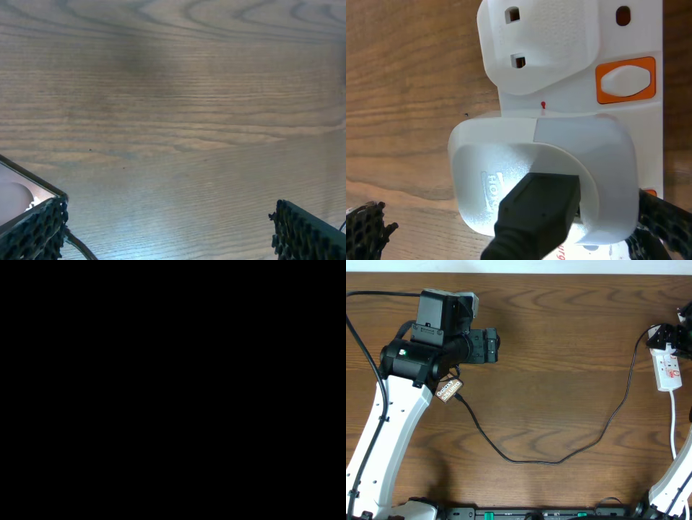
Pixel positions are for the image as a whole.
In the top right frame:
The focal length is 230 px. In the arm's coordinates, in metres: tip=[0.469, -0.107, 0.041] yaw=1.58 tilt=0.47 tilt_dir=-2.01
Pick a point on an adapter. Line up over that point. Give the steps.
Adapter: pixel (551, 155)
Where the gripper would land: (490, 215)
Gap right in the picture: about 0.023 m
Gap up in the picture: about 0.032 m
Picture right, in the arm's axes = (cos(yaw), sin(yaw)) = (cos(1.58), sin(1.58)) = (-0.009, 1.000)
Picture up, in the arm's axes = (-sin(yaw), cos(yaw)) = (-1.000, -0.009)
Move = gap right * picture right + gap up * picture up = 0.023 * (-0.009, 1.000) + 0.032 * (-1.000, -0.009) = (-0.032, 0.023) m
New position = tip + move = (0.469, -0.107) + (-0.032, 0.023) = (0.437, -0.084) m
Distance to move = sqrt((-0.032)^2 + 0.023^2) = 0.039 m
Lined up to begin with (within 0.02 m)? 0.039 >= 0.02, so no
